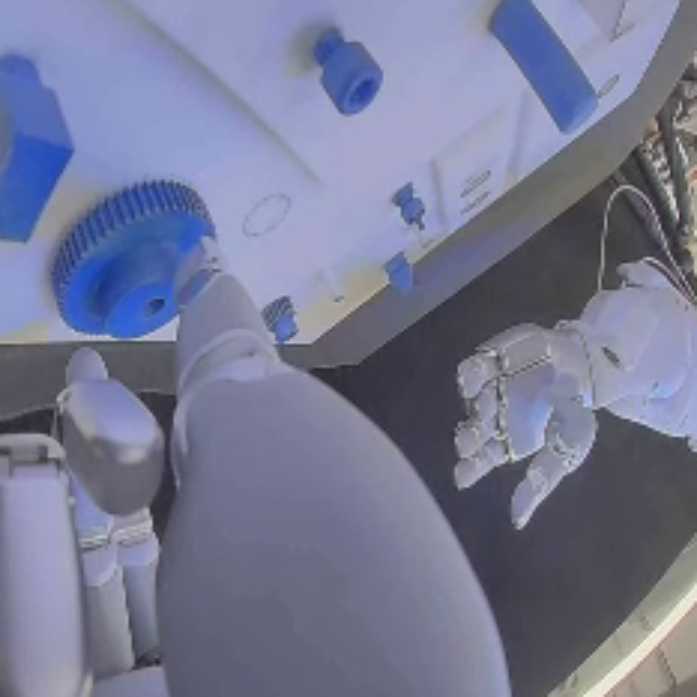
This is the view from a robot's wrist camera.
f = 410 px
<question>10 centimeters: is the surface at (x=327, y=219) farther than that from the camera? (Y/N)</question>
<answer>Y</answer>
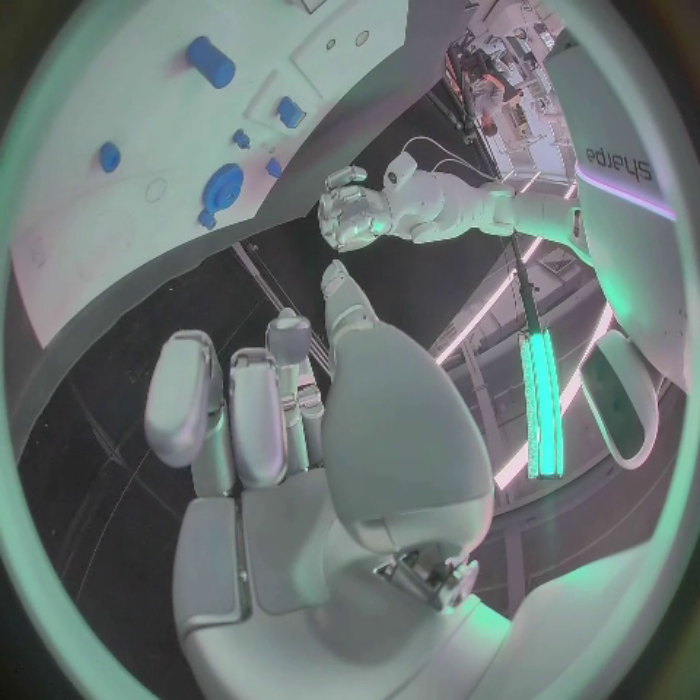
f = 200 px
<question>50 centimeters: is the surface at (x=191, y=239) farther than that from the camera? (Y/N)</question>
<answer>N</answer>
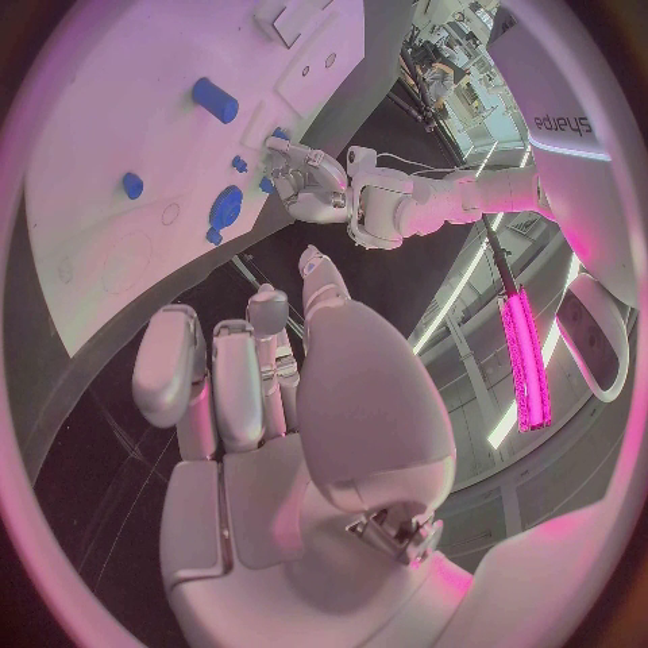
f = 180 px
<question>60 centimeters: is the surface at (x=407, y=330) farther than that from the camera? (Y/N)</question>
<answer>Y</answer>
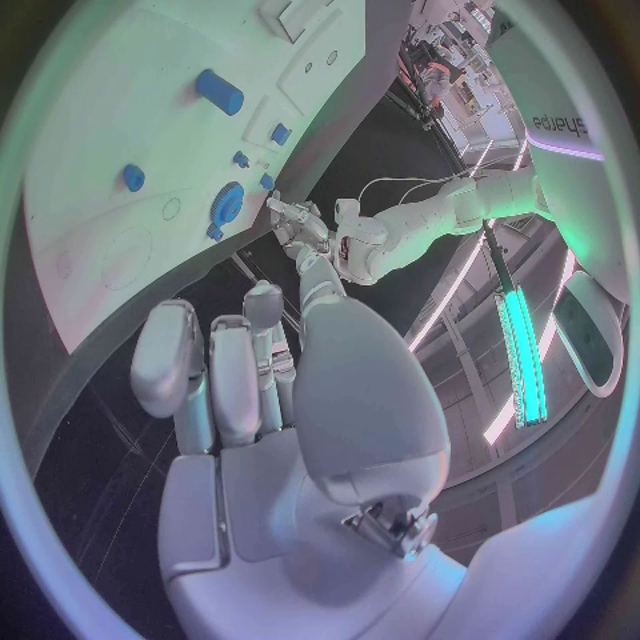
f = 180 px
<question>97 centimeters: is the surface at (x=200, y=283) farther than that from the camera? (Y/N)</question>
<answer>N</answer>
